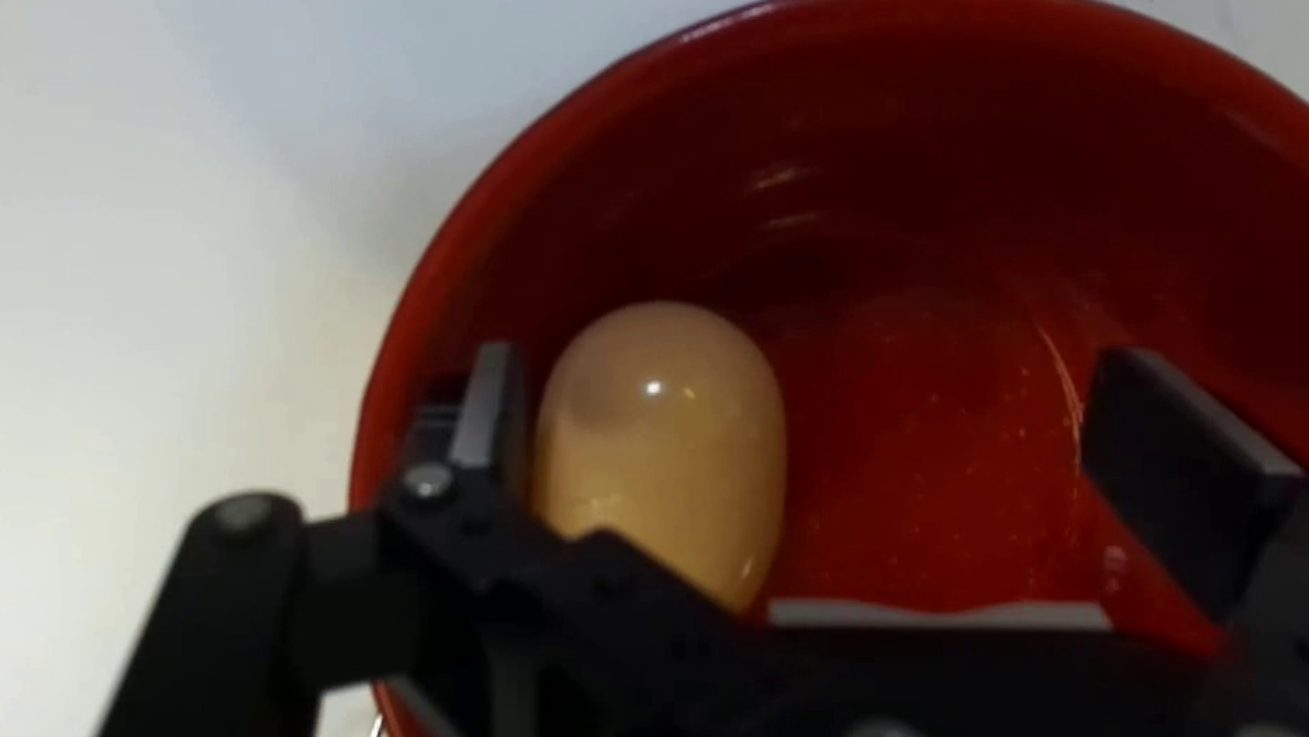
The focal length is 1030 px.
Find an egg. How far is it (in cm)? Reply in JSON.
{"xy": [670, 420], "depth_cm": 18.1}
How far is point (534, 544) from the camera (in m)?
0.103
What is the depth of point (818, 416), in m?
0.208
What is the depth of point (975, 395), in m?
0.205
